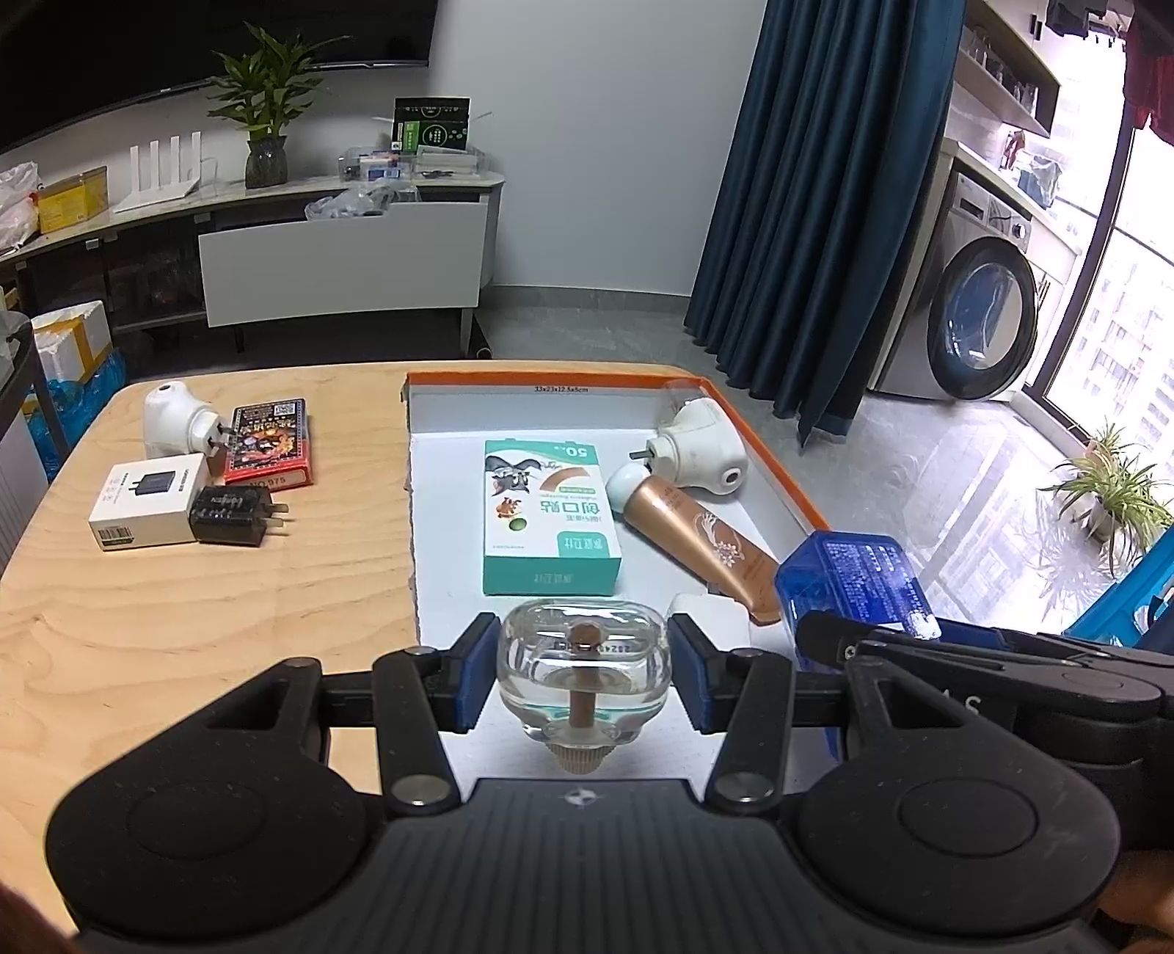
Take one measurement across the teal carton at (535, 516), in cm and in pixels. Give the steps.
True span ≈ 6.9 cm
Endpoints: (483, 516), (611, 516)
Span in the image = 611 - 483 = 128 px
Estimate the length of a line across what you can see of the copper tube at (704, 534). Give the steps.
True span ≈ 3.7 cm
Endpoints: (682, 566), (718, 517)
Span in the image = √((718 - 682)² + (566 - 517)²) = 61 px
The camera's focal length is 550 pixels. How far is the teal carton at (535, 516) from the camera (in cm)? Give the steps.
Distance = focal length × true span / span in the image = 550 × 6.9 / 128 = 29.6 cm
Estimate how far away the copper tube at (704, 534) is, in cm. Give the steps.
Distance = focal length × true span / span in the image = 550 × 3.7 / 61 = 33.4 cm
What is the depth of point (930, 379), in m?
1.65
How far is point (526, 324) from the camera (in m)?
1.56
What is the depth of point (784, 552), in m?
0.34
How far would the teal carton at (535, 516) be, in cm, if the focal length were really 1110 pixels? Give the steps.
Distance = focal length × true span / span in the image = 1110 × 6.9 / 128 = 59.8 cm
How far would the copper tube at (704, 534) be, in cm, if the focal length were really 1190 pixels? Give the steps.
Distance = focal length × true span / span in the image = 1190 × 3.7 / 61 = 72.2 cm
